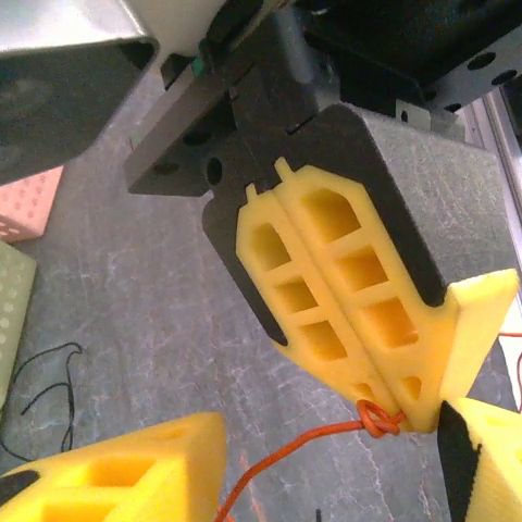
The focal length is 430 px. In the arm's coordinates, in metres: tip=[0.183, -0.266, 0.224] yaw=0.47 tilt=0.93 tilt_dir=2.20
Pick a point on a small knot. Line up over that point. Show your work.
Small knot: pixel (375, 419)
Spot straight below the gripper: (406, 456)
Offset right in the image ≈ 0.009 m, ignoring height (the point only appears left of the landing spot because of the viewpoint)
Offset up in the image ≈ 0.000 m
Image right, in the arm's axes = (cos(yaw), sin(yaw)) = (cos(0.47), sin(0.47)) = (0.892, 0.453)
Image up, in the arm's axes = (-sin(yaw), cos(yaw)) = (-0.453, 0.892)
Move = offset right × image right + offset up × image up = 0.009 × (0.892, 0.453) + 0.000 × (-0.453, 0.892) = (0.008, 0.004) m
Target = tip + move = (0.183, -0.266) + (0.008, 0.004) = (0.191, -0.262) m
Length of the move = √(0.008² + 0.004²) = 0.009 m
Lined up to begin with (within 0.02 m)? 0.009 < 0.02, so yes
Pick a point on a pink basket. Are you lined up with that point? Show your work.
Pink basket: pixel (15, 207)
Spot straight below the gripper: (406, 456)
Offset right in the image ≈ -0.353 m
Offset up in the image ≈ 0.224 m
Image right, in the arm's axes = (cos(yaw), sin(yaw)) = (cos(0.47), sin(0.47)) = (0.892, 0.453)
Image up, in the arm's axes = (-sin(yaw), cos(yaw)) = (-0.453, 0.892)
Move = offset right × image right + offset up × image up = -0.353 × (0.892, 0.453) + 0.224 × (-0.453, 0.892) = (-0.416, 0.040) m
Target = tip + move = (0.183, -0.266) + (-0.416, 0.040) = (-0.233, -0.226) m
Length of the move = √((-0.416)² + 0.040²) = 0.418 m
Lined up (within 0.02 m)? 0.418 ≥ 0.02, so no
